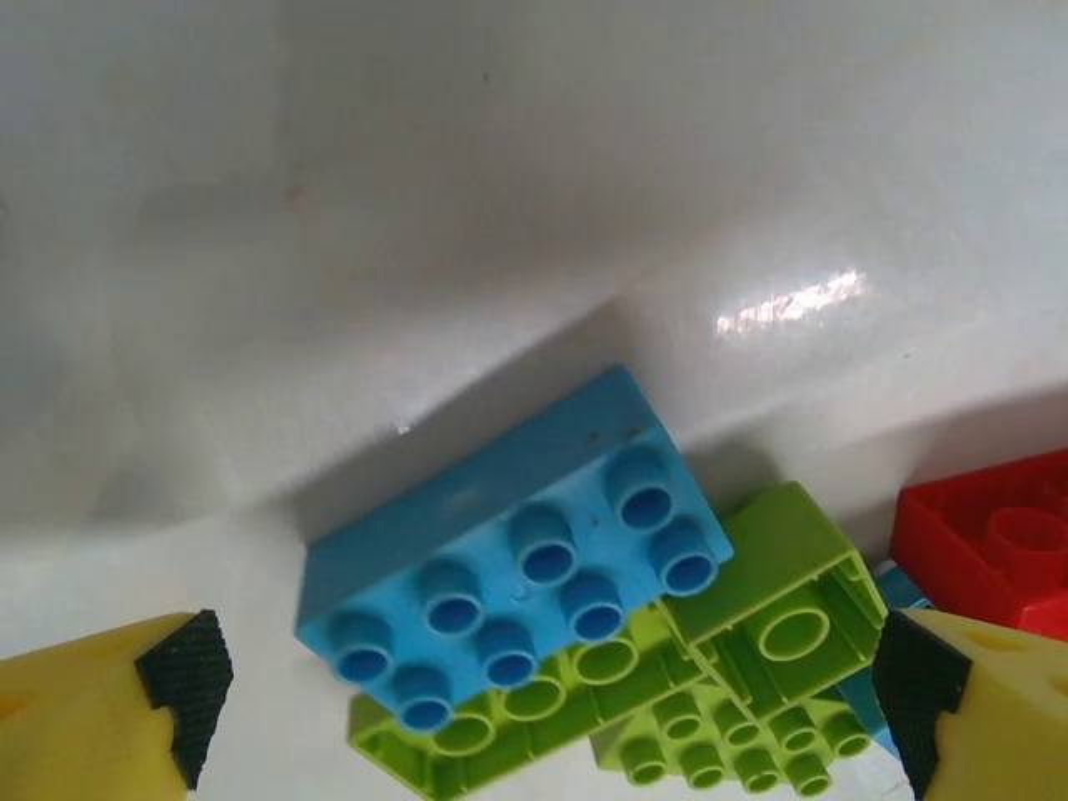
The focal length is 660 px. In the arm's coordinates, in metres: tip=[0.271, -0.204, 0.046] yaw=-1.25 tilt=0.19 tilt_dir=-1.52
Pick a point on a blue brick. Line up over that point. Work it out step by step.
Blue brick: pixel (518, 576)
Where the gripper would land: (533, 596)
Offset right in the image: about -0.003 m
Offset up in the image: about 0.009 m
Image right, in the arm's axes = (cos(yaw), sin(yaw)) = (cos(-1.25), sin(-1.25)) = (0.315, -0.949)
Image up, in the arm's axes = (-sin(yaw), cos(yaw)) = (0.949, 0.315)
Move = offset right * image right + offset up * image up = -0.003 * (0.315, -0.949) + 0.009 * (0.949, 0.315) = (0.008, 0.006) m
New position = tip + move = (0.271, -0.204) + (0.008, 0.006) = (0.279, -0.198) m
Distance to move = sqrt(0.008^2 + 0.006^2) = 0.010 m
Lined up already (within 0.02 m)? 0.010 < 0.02, so yes
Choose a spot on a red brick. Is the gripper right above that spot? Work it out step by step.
Red brick: pixel (985, 533)
Where the gripper would land: (533, 596)
Offset right in the image: about 0.085 m
Offset up in the image: about -0.006 m (measured in the arm's xy plane; from this camera angle, the point appears above the landing spot)
Image right, in the arm's axes = (cos(yaw), sin(yaw)) = (cos(-1.25), sin(-1.25)) = (0.315, -0.949)
Image up, in the arm's axes = (-sin(yaw), cos(yaw)) = (0.949, 0.315)
Move = offset right * image right + offset up * image up = 0.085 * (0.315, -0.949) + (-0.006) * (0.949, 0.315) = (0.021, -0.083) m
New position = tip + move = (0.271, -0.204) + (0.021, -0.083) = (0.292, -0.287) m
Distance to move = sqrt(0.021^2 + (-0.083)^2) = 0.086 m
Lined up (within 0.02 m)? 0.086 >= 0.02, so no
